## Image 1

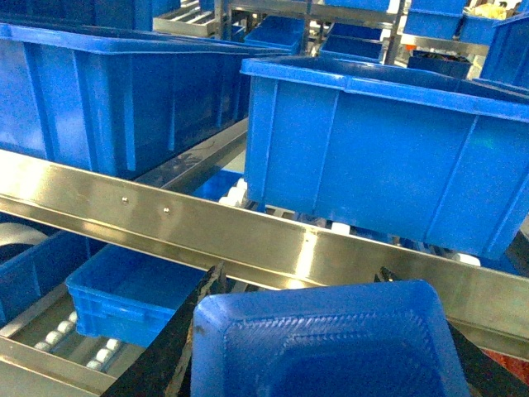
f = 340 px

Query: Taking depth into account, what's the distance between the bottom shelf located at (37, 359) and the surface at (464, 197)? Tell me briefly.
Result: About 91.7 centimeters, straight-line.
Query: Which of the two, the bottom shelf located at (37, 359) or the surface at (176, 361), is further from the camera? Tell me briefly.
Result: I'd go with the bottom shelf located at (37, 359).
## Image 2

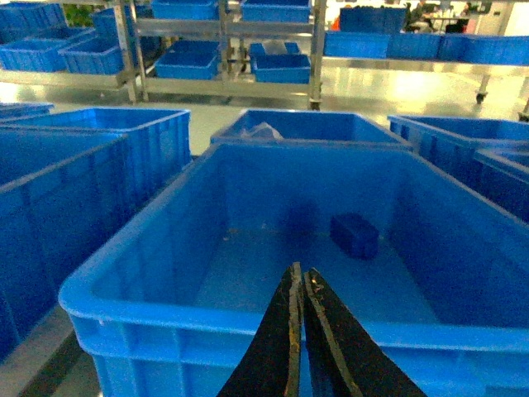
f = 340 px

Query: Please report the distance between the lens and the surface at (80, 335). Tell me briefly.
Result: Somewhere near 17.8 centimeters.
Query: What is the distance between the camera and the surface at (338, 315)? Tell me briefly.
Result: Around 7.8 centimeters.
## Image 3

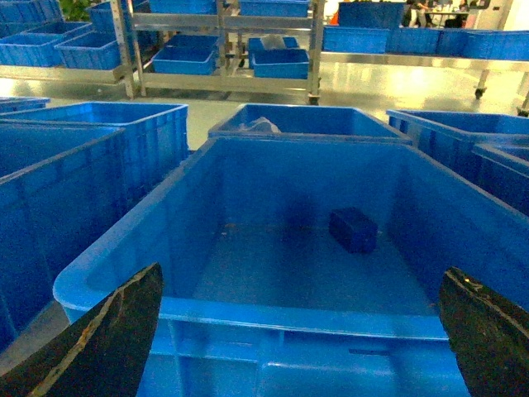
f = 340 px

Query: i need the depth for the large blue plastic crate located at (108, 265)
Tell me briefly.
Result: Depth: 20.2 centimeters.
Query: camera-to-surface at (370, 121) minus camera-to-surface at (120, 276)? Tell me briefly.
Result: By about 58.6 centimeters.
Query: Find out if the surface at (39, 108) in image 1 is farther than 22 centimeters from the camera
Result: yes
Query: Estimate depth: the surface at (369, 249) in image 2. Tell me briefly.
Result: Maybe 50.4 centimeters.
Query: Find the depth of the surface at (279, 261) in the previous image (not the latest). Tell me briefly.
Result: 51.0 centimeters, roughly.
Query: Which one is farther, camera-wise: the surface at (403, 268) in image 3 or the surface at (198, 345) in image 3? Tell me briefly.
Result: The surface at (403, 268) in image 3 is the farther one.
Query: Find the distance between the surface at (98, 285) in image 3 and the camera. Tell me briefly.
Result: I'd say 19.0 centimeters.
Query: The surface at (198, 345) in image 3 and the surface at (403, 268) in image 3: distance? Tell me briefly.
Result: That's roughly 38.0 centimeters.
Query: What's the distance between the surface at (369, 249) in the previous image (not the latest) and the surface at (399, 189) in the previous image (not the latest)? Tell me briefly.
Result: About 11.2 centimeters apart.
